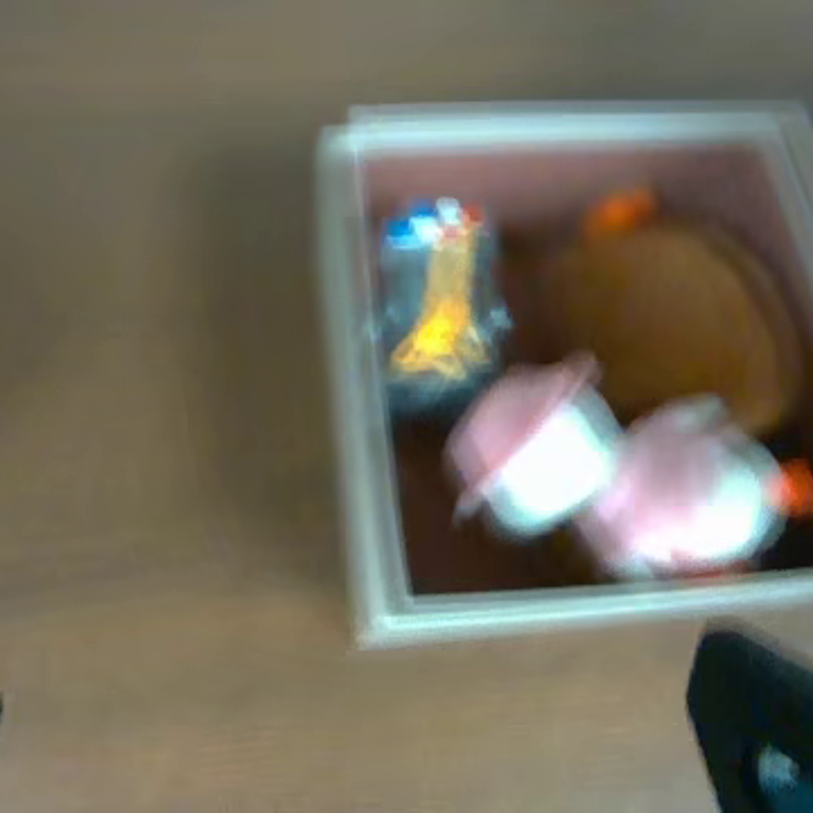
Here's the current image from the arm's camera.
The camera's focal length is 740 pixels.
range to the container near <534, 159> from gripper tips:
26.7 centimeters
